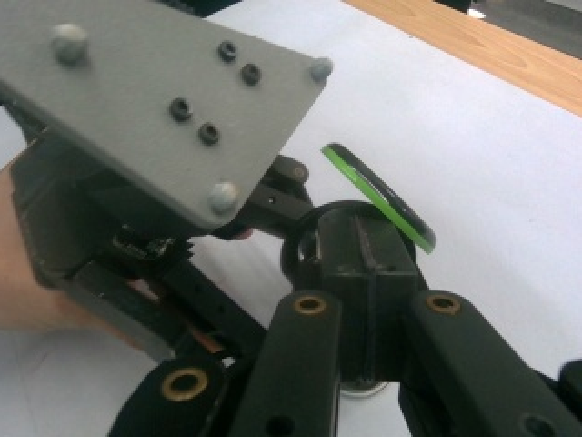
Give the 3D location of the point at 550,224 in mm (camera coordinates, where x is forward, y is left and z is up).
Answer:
(223, -153, -4)

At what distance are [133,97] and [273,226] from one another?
94mm

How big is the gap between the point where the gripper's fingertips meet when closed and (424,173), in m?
0.170

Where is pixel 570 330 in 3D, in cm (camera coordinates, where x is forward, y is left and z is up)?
(18.8, -14.0, -5.6)

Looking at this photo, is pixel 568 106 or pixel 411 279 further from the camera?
pixel 568 106

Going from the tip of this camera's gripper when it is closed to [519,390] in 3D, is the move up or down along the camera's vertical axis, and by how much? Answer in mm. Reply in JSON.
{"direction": "down", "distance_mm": 17}

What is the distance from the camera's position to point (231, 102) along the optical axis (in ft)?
0.245

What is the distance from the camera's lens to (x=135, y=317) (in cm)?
9.4

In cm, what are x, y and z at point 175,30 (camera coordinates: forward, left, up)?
(7.1, 2.0, 3.3)

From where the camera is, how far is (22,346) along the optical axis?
0.233 m

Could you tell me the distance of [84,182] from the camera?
8.8 centimetres

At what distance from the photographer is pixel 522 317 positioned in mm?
195

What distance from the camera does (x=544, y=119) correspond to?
271mm

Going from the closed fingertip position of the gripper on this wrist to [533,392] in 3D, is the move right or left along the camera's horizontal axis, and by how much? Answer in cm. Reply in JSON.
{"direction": "right", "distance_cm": 2.0}

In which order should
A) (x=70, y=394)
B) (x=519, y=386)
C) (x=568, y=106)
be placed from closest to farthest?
1. (x=519, y=386)
2. (x=70, y=394)
3. (x=568, y=106)

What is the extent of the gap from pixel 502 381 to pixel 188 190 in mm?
58

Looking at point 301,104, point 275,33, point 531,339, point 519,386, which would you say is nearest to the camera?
point 519,386

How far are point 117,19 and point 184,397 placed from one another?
6.1 centimetres

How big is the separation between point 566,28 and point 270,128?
4.689ft

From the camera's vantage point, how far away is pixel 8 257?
134 millimetres

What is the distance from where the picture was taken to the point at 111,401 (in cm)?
20.6

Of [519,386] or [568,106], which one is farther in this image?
[568,106]

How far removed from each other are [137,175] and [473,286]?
197 mm

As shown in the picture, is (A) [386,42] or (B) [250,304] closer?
(B) [250,304]

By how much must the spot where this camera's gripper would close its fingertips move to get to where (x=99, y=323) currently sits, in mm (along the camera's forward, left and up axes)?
(28, 82, -27)

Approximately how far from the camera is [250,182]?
0.072m

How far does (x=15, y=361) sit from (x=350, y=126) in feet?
0.850
